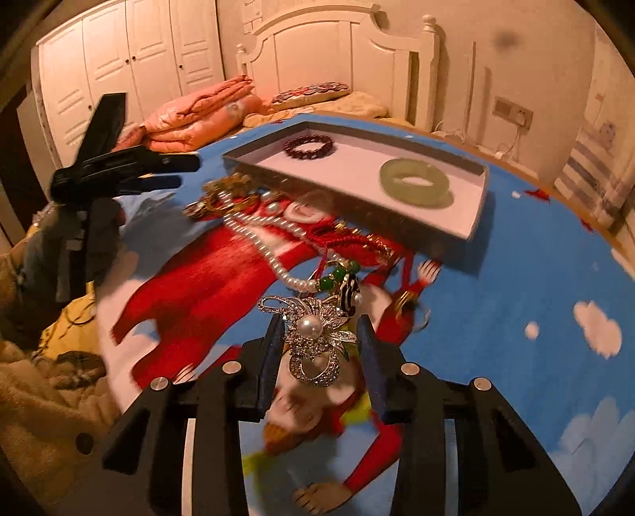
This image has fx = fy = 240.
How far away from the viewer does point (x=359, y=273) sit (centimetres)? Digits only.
17.4

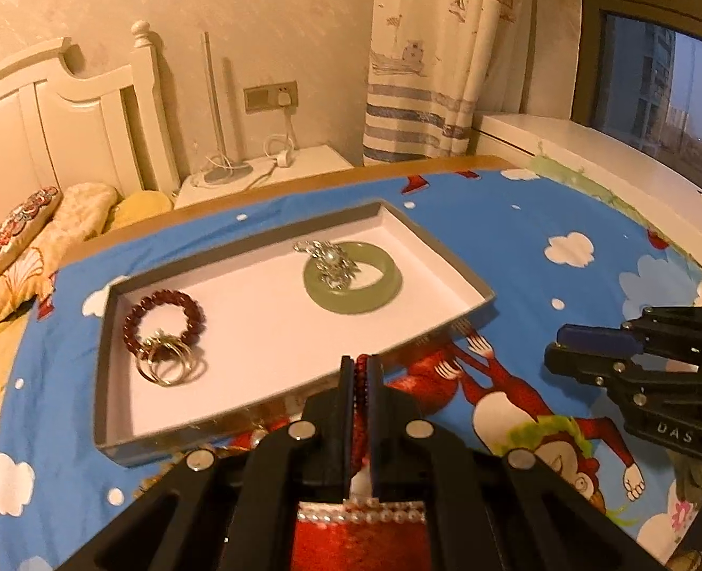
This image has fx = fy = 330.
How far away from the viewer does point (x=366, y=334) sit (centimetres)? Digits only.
24.1

